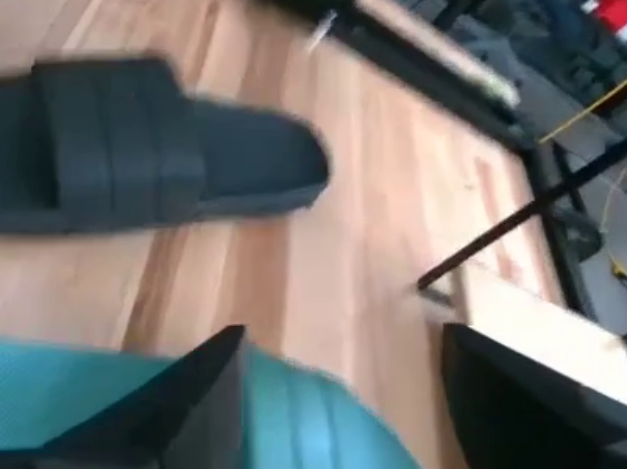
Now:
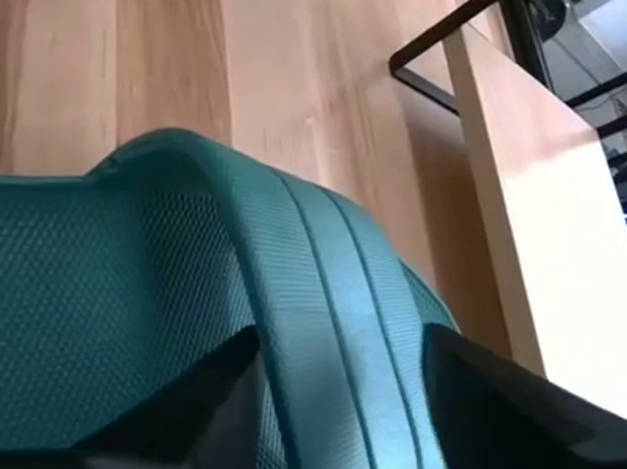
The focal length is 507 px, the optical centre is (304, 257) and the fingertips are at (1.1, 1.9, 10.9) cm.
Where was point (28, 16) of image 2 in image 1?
[177, 273]
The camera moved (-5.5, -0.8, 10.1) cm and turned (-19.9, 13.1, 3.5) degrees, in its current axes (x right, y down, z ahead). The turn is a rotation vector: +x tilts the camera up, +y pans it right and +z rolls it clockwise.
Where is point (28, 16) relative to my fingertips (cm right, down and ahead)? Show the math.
In image 1: (177, 273)
Lens distortion: small
With the camera's turn undone = (177, 273) rotated by (19.9, -13.1, -3.5) degrees = (28, 97)
Shift in y = 97 - 16 = 81 px
Pixels from centre = 97 - 257 = -160 px
Depth = (focal length · move down - pixels from centre · move ahead) / shift = (507 · (-0.8) - (-160) · 10.1) / 81 = (-405.6 - (-1616)) / 81 = 1210.4 / 81 = 14.9 cm
Right of the camera = (x - centre x) · depth / focal length = (28 - 304) · 14.9 / 507 = -8.1 cm
Down from the camera = (y - centre y) · depth / focal length = (16 - 257) · 14.9 / 507 = -7.1 cm
From the fingertips = (right, down, depth) - fingertips = (-8.1, -7.1, 14.9) - (1.1, 1.9, 10.9) = (-9.2, -9.0, 4.0) cm
Between the fingers? no
